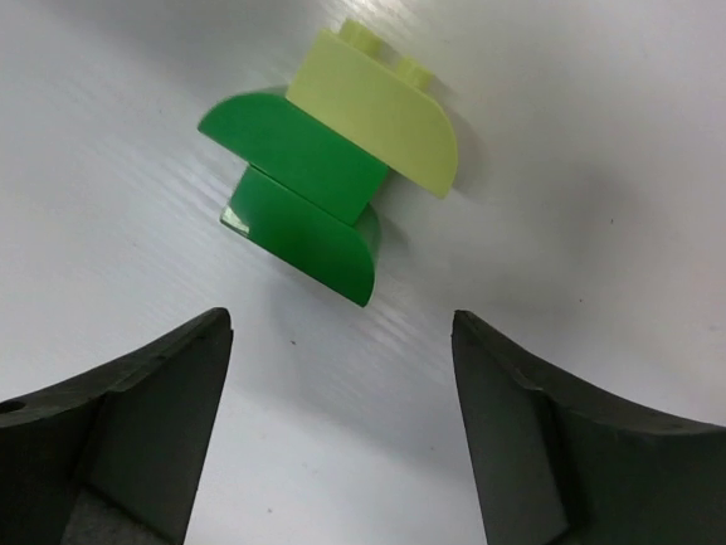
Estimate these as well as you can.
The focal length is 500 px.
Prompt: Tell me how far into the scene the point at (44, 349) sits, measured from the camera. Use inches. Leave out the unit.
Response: 7.8

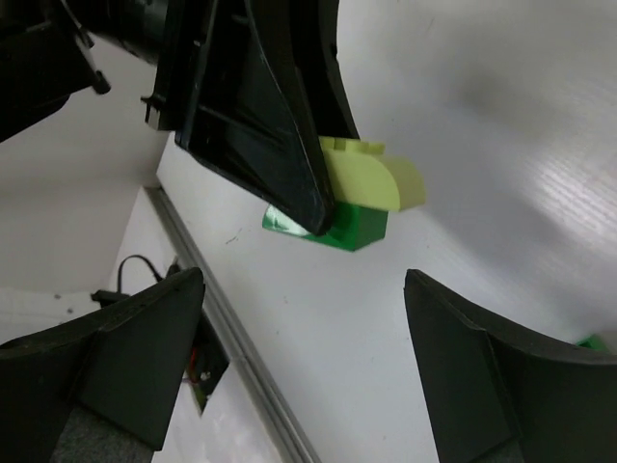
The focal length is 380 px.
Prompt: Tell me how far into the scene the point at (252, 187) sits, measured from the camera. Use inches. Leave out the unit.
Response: 6.3

